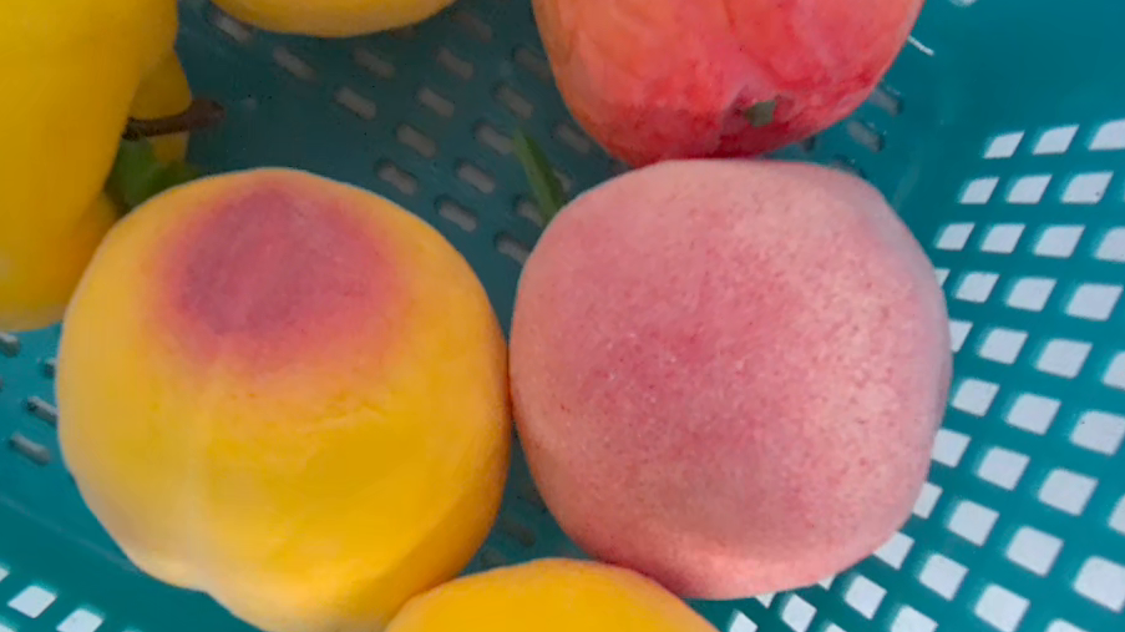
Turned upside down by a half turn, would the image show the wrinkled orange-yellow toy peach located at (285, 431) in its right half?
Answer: Yes
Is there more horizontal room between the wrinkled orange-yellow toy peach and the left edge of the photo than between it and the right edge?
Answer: No
